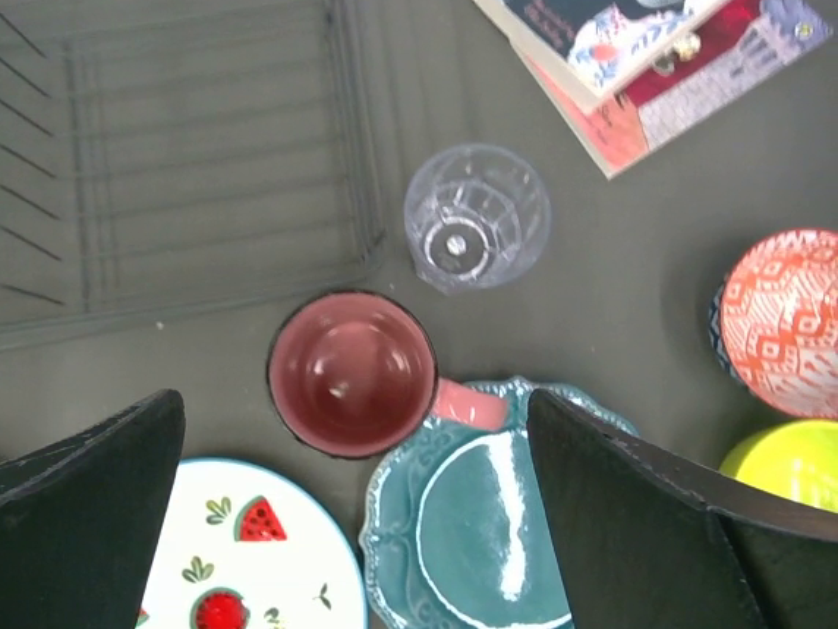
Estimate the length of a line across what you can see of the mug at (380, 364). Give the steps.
True size ≈ 7.7 cm
Edges: (366, 291), (397, 444)
Apparent size = √((397 - 366)² + (444 - 291)²) = 156 px
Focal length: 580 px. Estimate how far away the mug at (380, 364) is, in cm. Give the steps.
Depth = focal length · true size / apparent size = 580 · 7.7 / 156 = 28.6 cm
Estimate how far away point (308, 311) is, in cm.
29.1
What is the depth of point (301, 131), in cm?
42.5
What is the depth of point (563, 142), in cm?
42.2
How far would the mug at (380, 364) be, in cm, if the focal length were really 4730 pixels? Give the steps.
Depth = focal length · true size / apparent size = 4730 · 7.7 / 156 = 233.5 cm
